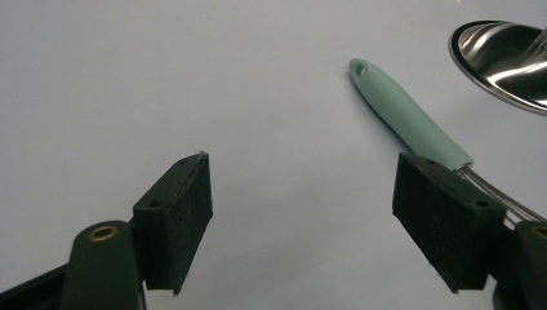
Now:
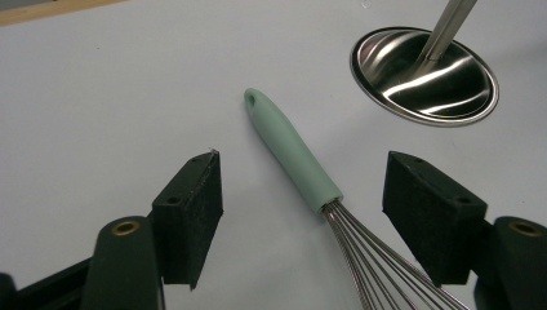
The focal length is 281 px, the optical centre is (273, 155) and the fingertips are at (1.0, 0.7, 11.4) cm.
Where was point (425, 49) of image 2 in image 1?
[538, 40]
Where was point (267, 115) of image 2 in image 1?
[381, 83]
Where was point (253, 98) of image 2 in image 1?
[361, 68]
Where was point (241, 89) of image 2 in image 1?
[345, 59]
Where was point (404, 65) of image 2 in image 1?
[513, 52]
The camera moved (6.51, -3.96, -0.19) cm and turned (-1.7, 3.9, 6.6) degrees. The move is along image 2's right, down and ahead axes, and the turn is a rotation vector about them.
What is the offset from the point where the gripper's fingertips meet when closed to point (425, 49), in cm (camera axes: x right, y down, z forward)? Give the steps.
In image 1: (538, 40)
Lens distortion: small
Corrected for the turn = (538, 40) rotated by (1.7, -3.9, -6.6) degrees = (493, 10)
Parallax in x = 493 − 425 = 68 px
Pixels from centre = 493 − 273 = 220 px
Depth = (focal length × move right − pixels from centre × move ahead) / parallax = (281 × 6.51 − 220 × (-0.19)) / 68 = (1829.31 − (-41.8)) / 68 = 1871.11 / 68 = 27.5 cm
Right of the camera = (x − centre x) × depth / focal length = (425 − 273) × 27.5 / 281 = 14.9 cm
Down from the camera = (y − centre y) × depth / focal length = (49 − 155) × 27.5 / 281 = -10.4 cm
From the fingertips = (right, down, depth) − fingertips = (14.9, -10.4, 27.5) − (1.0, 0.7, 11.4) = (13.9, -11.1, 16.1) cm
Is that point where the fingertips would close? no
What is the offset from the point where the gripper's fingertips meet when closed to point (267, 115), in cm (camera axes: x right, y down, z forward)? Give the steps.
In image 1: (381, 83)
Lens distortion: small
Corrected for the turn = (381, 83) rotated by (1.7, -3.9, -6.6) degrees = (351, 65)
Parallax in x = 351 − 267 = 84 px
Pixels from centre = 351 − 273 = 78 px
Depth = (focal length × move right − pixels from centre × move ahead) / parallax = (281 × 6.51 − 78 × (-0.19)) / 84 = (1829.31 − (-14.82)) / 84 = 1844.13 / 84 = 22.0 cm
Right of the camera = (x − centre x) × depth / focal length = (267 − 273) × 22.0 / 281 = -0.5 cm
Down from the camera = (y − centre y) × depth / focal length = (115 − 155) × 22.0 / 281 = -3.1 cm
From the fingertips = (right, down, depth) − fingertips = (-0.5, -3.1, 22.0) − (1.0, 0.7, 11.4) = (-1.5, -3.8, 10.6) cm
Is that point where the fingertips would close? no
